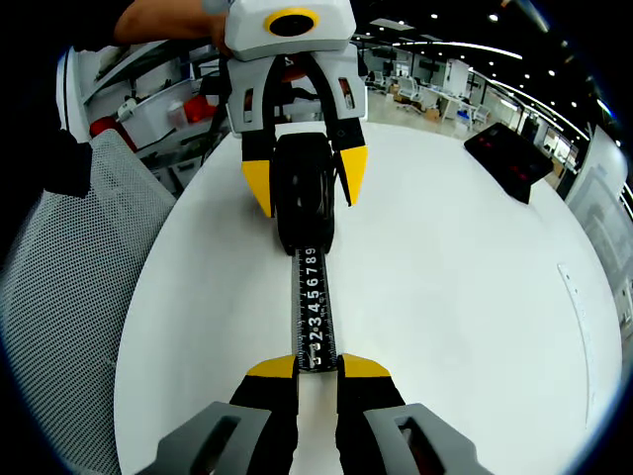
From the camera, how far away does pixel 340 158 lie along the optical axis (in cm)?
14.9

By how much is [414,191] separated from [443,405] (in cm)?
23.5

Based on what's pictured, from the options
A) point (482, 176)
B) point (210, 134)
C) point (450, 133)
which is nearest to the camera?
point (482, 176)

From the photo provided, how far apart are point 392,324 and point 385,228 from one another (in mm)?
98

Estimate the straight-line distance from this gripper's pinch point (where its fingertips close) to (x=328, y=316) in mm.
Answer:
21

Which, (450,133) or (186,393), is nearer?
(186,393)

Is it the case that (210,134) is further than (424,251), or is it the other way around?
(210,134)

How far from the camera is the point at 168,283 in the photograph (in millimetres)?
165

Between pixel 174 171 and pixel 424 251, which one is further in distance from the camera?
pixel 174 171

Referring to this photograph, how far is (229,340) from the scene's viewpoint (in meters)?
0.135

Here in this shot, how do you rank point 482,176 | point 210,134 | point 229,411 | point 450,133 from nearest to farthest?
point 229,411 < point 482,176 < point 210,134 < point 450,133

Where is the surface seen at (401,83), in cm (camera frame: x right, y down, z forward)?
(177.5, -362.1, 315.9)

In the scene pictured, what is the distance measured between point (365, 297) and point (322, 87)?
0.546 ft

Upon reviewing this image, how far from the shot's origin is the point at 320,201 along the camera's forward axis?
15.0 centimetres

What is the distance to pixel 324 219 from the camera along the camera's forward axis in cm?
15.9

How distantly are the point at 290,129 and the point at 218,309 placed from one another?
0.415 meters

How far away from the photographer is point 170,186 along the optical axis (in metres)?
1.264

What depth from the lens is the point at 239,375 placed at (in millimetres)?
119

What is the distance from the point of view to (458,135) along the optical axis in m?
2.521

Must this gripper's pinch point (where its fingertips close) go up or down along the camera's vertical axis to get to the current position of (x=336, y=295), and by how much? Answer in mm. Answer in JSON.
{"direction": "up", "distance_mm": 28}

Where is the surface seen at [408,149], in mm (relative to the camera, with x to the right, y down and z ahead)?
(164, -185, 323)

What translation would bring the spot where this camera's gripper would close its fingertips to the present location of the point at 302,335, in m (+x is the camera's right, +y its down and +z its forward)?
(-0.014, -0.008, 0.001)

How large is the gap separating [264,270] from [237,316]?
4.6cm

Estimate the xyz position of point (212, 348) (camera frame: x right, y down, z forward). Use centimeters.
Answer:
(-7.9, 7.2, 13.0)

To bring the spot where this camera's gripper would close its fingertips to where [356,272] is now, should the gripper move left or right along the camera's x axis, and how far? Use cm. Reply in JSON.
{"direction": "right", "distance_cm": 2.7}

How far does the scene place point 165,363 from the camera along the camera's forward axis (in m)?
0.117

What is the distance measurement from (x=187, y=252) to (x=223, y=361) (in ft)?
0.401
